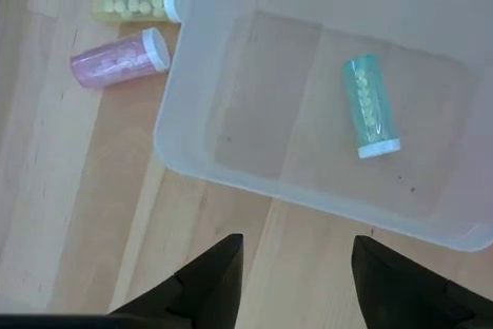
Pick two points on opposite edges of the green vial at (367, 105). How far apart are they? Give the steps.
Physical span ≈ 2.3 cm
Edge pixels: (350, 109), (388, 102)
Span in pixels = √((388 − 350)² + (109 − 102)²) = 39 px
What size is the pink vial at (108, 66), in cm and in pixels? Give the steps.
Physical span ≈ 6.7 cm
Edge pixels: (76, 77), (167, 46)
Span in pixels = √((167 − 76)² + (77 − 46)²) = 96 px
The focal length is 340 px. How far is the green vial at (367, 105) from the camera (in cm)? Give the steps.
Distance from the camera = focal length × physical span ÷ span in pixels = 340 × 2.3 ÷ 39 = 20.1 cm
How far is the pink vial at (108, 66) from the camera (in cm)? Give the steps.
Distance from the camera = focal length × physical span ÷ span in pixels = 340 × 6.7 ÷ 96 = 23.7 cm
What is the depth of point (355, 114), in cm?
22.3
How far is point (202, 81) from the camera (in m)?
0.232
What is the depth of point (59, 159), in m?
0.251
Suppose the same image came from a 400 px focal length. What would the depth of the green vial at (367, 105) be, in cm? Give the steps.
Distance from the camera = focal length × physical span ÷ span in pixels = 400 × 2.3 ÷ 39 = 23.6 cm
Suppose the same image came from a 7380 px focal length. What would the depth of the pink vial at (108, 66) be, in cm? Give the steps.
Distance from the camera = focal length × physical span ÷ span in pixels = 7380 × 6.7 ÷ 96 = 515.1 cm
